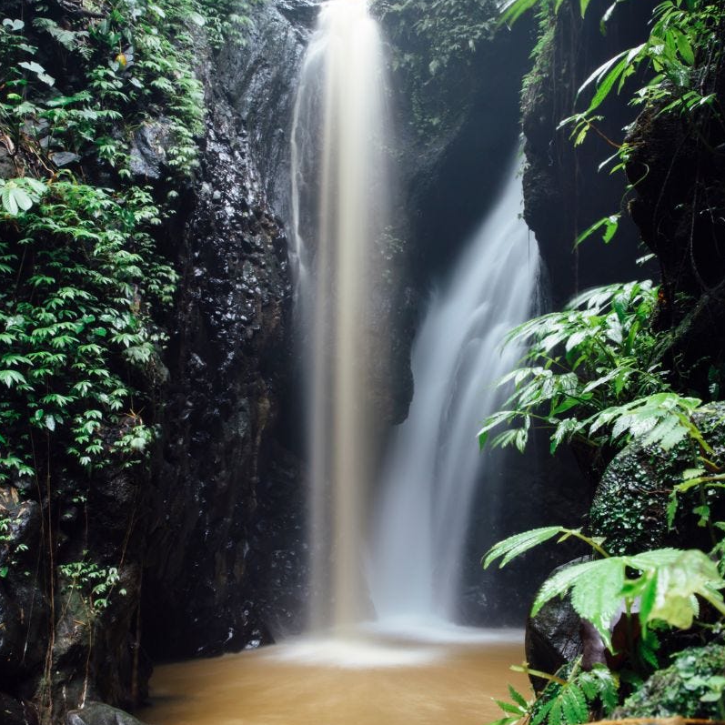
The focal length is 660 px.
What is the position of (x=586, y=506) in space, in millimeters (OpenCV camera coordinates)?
(3069, 1973, 9091)

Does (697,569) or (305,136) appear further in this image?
(305,136)

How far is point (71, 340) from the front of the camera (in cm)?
528

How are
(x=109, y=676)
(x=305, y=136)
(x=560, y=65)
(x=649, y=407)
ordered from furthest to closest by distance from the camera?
1. (x=305, y=136)
2. (x=560, y=65)
3. (x=109, y=676)
4. (x=649, y=407)

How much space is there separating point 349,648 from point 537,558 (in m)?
3.19

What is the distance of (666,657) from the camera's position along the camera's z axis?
1713 mm

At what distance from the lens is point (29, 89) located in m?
6.48

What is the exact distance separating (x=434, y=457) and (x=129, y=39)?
24.0ft

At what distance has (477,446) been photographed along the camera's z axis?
395 inches

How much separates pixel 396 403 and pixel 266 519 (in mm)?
2648

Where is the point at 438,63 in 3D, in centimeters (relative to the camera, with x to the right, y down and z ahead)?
(126, -499, 1107)

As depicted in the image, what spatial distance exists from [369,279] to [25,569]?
732 centimetres

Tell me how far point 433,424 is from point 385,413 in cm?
109

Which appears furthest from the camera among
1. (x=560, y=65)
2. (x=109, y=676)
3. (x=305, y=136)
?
(x=305, y=136)

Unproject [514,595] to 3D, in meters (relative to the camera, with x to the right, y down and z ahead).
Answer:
(2.21, 3.39, 9.64)

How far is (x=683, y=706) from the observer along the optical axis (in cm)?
100

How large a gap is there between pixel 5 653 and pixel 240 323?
4.97 m

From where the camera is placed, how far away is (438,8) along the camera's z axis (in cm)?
1126

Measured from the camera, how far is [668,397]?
7.30 ft

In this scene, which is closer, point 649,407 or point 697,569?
point 697,569

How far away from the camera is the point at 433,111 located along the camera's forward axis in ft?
37.5

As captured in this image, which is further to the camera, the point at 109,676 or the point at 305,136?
the point at 305,136

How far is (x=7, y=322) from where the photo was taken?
509 centimetres
